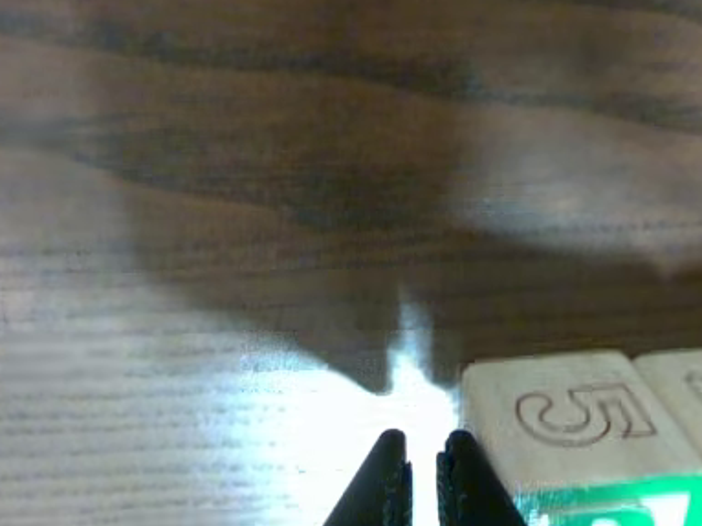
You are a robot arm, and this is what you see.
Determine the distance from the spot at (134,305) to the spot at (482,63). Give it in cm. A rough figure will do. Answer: 6 cm
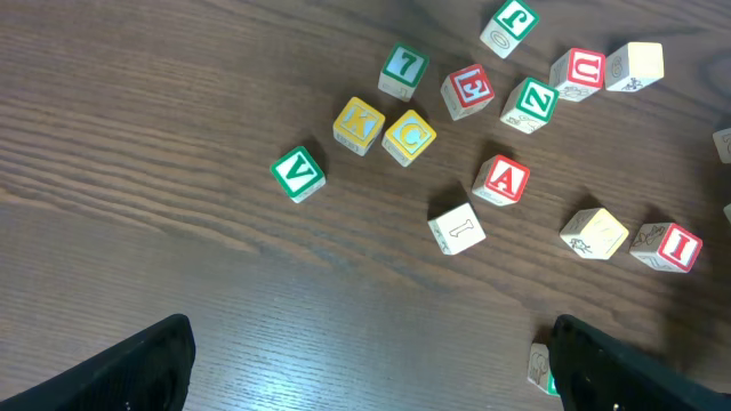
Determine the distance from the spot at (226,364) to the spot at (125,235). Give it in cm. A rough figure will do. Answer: 13 cm
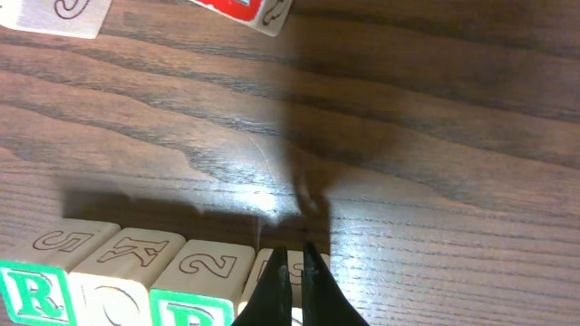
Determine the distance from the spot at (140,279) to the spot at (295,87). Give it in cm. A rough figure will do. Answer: 8 cm
